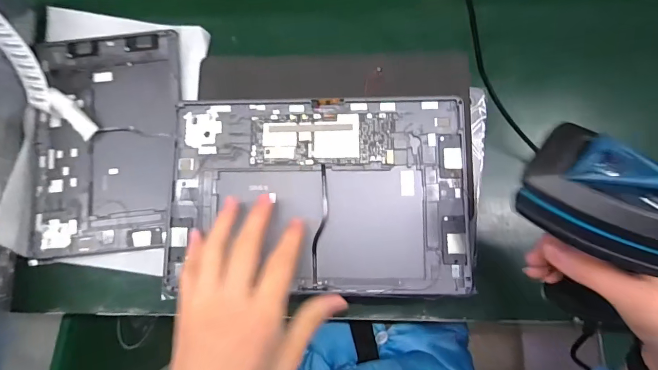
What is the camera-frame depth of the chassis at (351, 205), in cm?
33.2
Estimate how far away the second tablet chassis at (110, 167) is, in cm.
44.3
